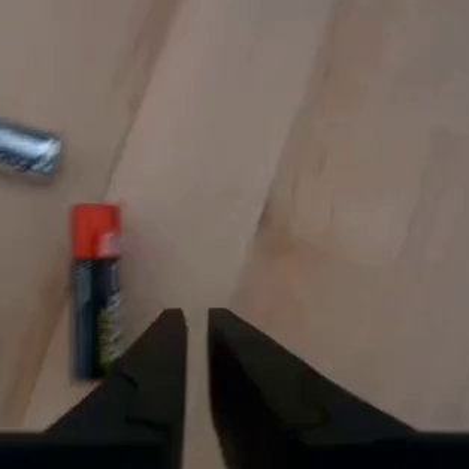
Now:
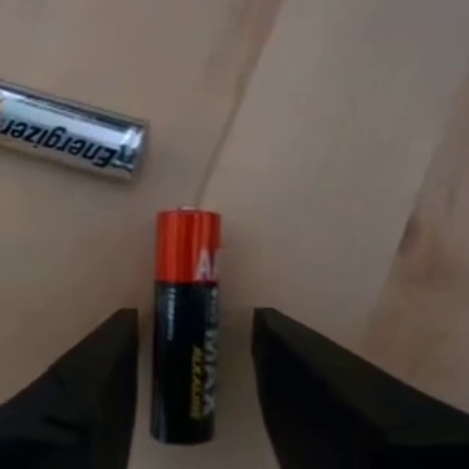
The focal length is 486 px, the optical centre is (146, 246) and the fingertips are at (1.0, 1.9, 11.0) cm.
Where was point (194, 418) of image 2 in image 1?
[103, 364]
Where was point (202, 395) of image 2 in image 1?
[108, 345]
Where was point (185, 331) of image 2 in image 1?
[94, 296]
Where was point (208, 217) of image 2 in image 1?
[111, 209]
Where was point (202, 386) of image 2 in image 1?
[107, 339]
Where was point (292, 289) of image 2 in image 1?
[176, 262]
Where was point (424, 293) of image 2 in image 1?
[278, 259]
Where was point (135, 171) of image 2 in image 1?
[51, 174]
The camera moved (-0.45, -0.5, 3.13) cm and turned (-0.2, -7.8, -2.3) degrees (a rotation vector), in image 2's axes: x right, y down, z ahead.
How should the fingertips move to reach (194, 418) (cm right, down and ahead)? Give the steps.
Same point in image 1: (103, 364)
Lens distortion: small
Corrected for the turn = (103, 364) rotated by (0.2, 7.8, 2.3) degrees = (165, 361)
Shift in y = 361 - 418 = -57 px
Pixels from centre = 361 - 246 = 115 px
Depth = (focal length · move down - pixels from centre · move ahead) / shift = (486 · (-0.5) - 115 · 3.13) / (-57) = (-243 - 359.95) / (-57) = -602.95 / (-57) = 10.6 cm
Right of the camera = (x - centre x) · depth / focal length = (194 - 146) · 10.6 / 486 = 1.0 cm
Down from the camera = (y - centre y) · depth / focal length = (418 - 246) · 10.6 / 486 = 3.8 cm
From the fingertips = (right, down, depth) - fingertips = (1.0, 3.8, 10.6) - (1.0, 1.9, 11.0) = (0.0, 1.9, -0.4) cm
Would closing now pinch that exact spot? maybe
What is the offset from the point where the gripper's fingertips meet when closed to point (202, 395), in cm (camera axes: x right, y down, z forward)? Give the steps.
Same point in image 1: (108, 345)
Lens distortion: small
Corrected for the turn = (108, 345) rotated by (0.2, 7.8, 2.3) degrees = (170, 343)
Shift in y = 343 - 395 = -52 px
Pixels from centre = 343 - 246 = 97 px
Depth = (focal length · move down - pixels from centre · move ahead) / shift = (486 · (-0.5) - 97 · 3.13) / (-52) = (-243 - 303.61) / (-52) = -546.61 / (-52) = 10.5 cm
Right of the camera = (x - centre x) · depth / focal length = (202 - 146) · 10.5 / 486 = 1.2 cm
Down from the camera = (y - centre y) · depth / focal length = (395 - 246) · 10.5 / 486 = 3.2 cm
From the fingertips = (right, down, depth) - fingertips = (1.2, 3.2, 10.5) - (1.0, 1.9, 11.0) = (0.2, 1.3, -0.5) cm
Would closing now pinch that exact spot? maybe
